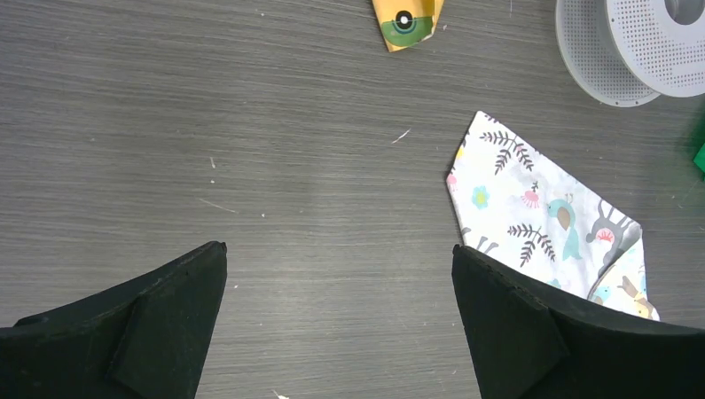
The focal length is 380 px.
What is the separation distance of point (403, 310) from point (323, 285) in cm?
9.4

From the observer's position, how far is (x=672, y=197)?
1.625 feet

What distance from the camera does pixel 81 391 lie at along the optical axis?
0.065 m

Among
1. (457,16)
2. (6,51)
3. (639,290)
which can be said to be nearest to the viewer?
(6,51)

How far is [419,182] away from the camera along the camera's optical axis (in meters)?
0.406

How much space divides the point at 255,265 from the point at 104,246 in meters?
0.134

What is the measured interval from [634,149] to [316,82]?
39.9 cm

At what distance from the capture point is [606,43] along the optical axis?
449mm

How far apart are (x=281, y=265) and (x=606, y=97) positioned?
42.2 cm

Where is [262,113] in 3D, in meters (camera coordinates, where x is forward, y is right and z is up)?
(0.361, -0.086, 0.081)

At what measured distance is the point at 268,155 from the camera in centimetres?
36.5

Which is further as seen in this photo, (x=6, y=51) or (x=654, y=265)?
(x=654, y=265)

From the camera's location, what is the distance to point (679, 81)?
40.0cm

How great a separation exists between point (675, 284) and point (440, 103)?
40.8 cm

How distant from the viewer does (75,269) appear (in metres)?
0.330

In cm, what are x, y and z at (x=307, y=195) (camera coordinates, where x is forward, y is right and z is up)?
(37.7, -4.5, 0.4)

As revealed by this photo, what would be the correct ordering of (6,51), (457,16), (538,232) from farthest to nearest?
(538,232) → (457,16) → (6,51)

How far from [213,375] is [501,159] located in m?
0.374

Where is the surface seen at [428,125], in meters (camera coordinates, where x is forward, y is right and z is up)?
(0.404, 0.080, 0.078)

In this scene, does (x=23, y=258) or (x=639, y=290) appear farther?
(x=639, y=290)

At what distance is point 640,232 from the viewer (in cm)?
47.1

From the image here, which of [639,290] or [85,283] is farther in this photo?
[639,290]

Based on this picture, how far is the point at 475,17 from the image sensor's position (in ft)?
1.344
